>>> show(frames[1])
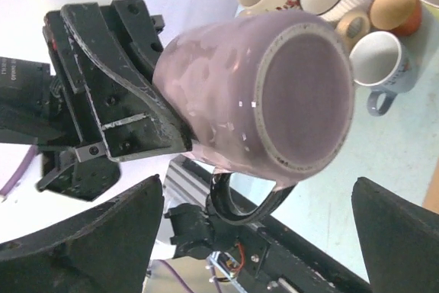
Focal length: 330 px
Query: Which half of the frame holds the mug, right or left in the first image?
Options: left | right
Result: right
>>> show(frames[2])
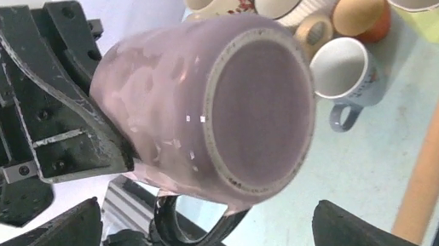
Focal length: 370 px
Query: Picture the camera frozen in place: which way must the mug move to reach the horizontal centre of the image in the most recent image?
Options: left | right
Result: left
